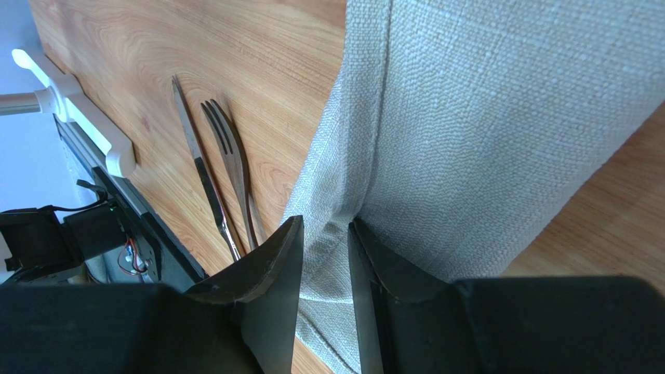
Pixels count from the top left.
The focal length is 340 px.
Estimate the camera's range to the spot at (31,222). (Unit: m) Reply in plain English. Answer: I'd estimate 0.384 metres.
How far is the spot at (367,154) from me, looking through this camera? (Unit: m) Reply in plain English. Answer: It's 0.130 metres away.
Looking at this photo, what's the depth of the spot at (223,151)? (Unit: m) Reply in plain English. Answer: The depth is 0.215 metres.
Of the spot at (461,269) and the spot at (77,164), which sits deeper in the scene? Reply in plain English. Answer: The spot at (77,164) is deeper.
